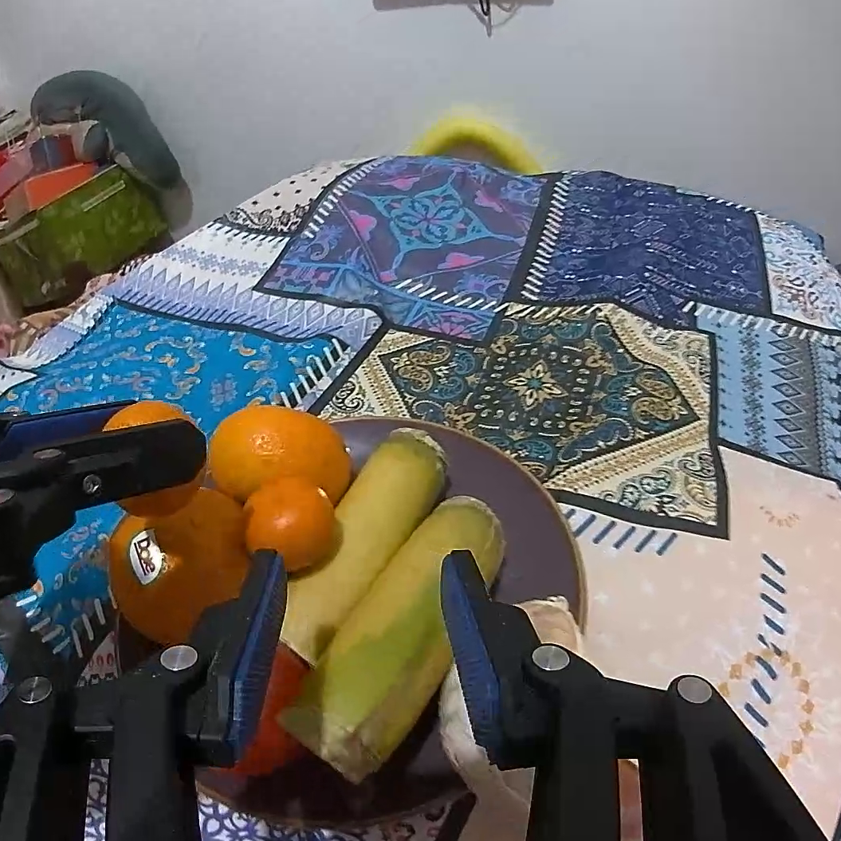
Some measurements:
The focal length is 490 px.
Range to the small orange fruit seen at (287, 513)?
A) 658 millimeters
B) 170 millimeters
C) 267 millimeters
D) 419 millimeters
B
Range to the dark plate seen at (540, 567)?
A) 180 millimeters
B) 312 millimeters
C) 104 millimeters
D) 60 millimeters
A
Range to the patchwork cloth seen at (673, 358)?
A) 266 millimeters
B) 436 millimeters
A
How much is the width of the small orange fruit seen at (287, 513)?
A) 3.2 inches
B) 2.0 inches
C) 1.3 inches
C
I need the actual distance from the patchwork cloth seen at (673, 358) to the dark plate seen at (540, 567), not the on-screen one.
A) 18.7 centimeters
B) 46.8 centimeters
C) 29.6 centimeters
A
